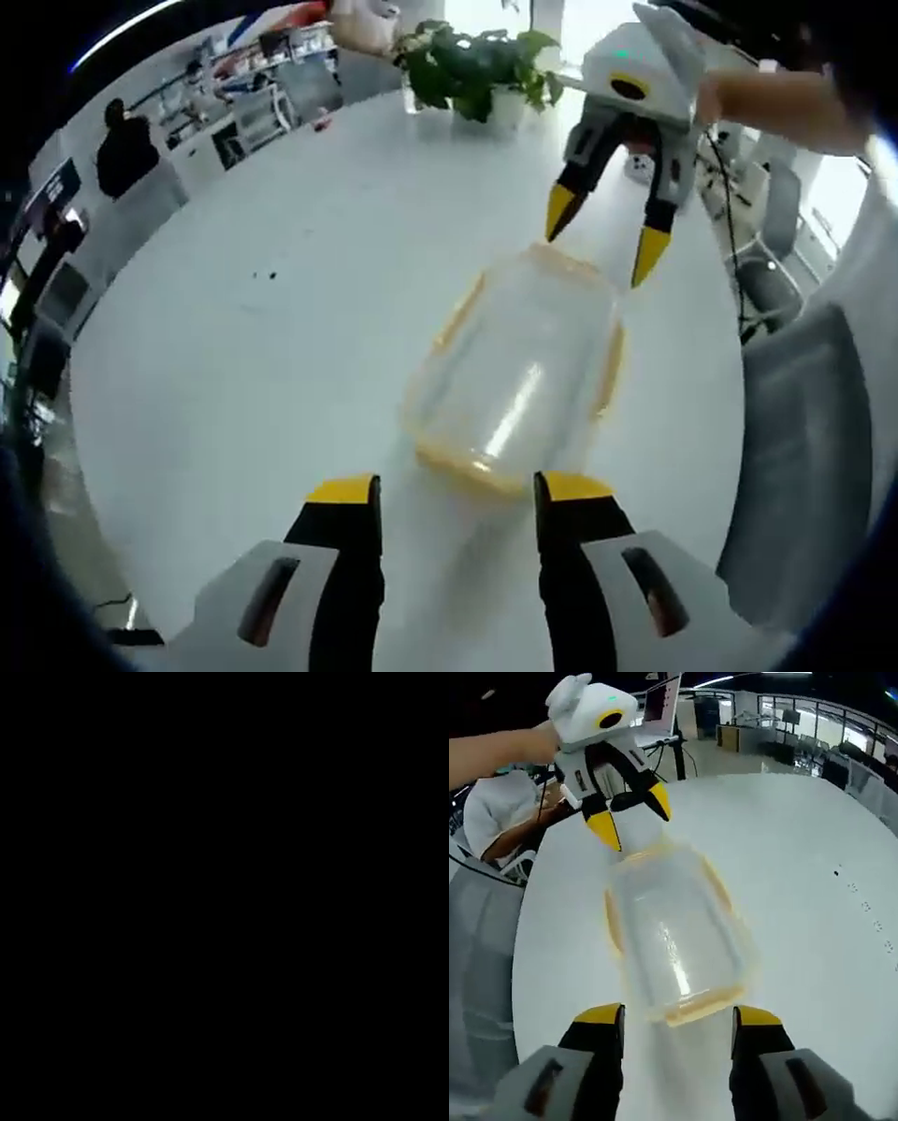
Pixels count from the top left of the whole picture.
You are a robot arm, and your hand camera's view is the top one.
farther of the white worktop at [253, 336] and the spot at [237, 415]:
the white worktop at [253, 336]
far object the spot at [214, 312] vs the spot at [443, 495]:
the spot at [214, 312]
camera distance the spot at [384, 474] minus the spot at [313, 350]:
-56 millimeters
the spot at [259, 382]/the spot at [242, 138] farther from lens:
the spot at [242, 138]
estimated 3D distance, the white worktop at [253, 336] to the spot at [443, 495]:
245 millimeters
